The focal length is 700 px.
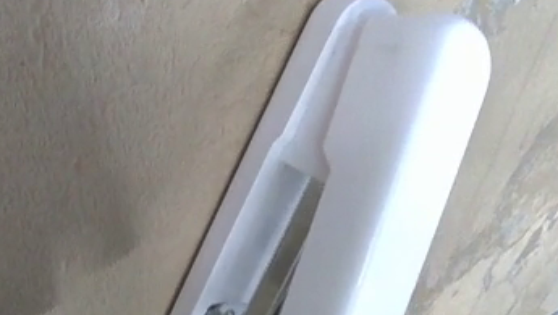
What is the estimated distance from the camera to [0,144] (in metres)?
0.124

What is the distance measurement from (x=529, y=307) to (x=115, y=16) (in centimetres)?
34.7

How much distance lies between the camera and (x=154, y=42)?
142 mm

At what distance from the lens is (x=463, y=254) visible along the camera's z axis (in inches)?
12.22

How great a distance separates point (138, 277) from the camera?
167 millimetres

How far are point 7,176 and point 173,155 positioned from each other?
42 millimetres

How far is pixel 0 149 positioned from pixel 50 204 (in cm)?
1.8

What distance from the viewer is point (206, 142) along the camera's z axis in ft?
0.543

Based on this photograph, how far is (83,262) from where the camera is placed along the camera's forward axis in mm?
151

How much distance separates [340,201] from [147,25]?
0.056m

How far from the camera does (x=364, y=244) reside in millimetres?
152

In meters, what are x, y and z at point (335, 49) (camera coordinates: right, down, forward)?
(0.012, -0.025, 0.172)

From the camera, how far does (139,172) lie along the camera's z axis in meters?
0.153

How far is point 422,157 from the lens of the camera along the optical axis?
0.156 metres

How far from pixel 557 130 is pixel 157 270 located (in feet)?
0.709

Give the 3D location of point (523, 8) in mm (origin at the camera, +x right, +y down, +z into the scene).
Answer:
(79, -48, 253)

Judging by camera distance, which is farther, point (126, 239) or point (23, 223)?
point (126, 239)

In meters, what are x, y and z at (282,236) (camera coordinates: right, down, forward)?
(0.000, 0.021, 0.184)
